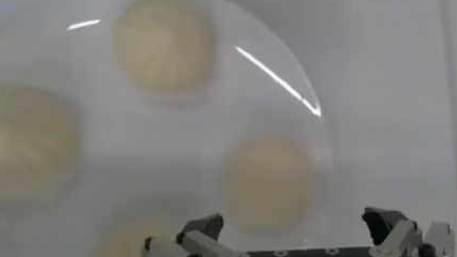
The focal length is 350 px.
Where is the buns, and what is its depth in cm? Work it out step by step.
Position in the image: (163, 44)
Edges: (114, 43), (214, 43)
Size in pixels = 214 - 114 = 100 px
Physical size: about 8.5 cm
Distance = focal length * physical size / size in pixels = 350 * 8.5 / 100 = 29.8 cm
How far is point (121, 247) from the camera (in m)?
0.279
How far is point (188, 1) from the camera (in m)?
0.318
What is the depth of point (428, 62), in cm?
46.0
